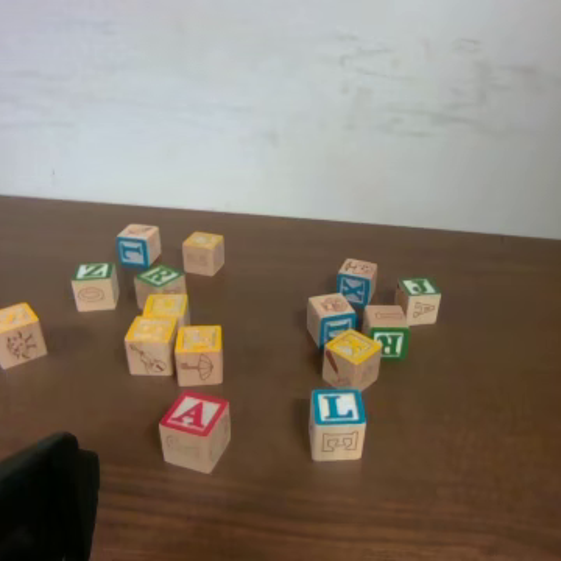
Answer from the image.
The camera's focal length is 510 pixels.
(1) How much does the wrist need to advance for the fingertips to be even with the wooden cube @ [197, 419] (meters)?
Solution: 0.154 meters
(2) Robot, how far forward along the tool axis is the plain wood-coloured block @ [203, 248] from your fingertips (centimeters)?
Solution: 37.5 centimeters
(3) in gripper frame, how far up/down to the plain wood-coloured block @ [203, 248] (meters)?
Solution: down: 0.101 meters
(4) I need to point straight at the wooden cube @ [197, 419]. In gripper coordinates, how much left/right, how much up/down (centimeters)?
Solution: left: 7.7 centimeters and down: 12.0 centimeters
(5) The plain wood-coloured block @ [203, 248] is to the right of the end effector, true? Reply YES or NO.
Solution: NO
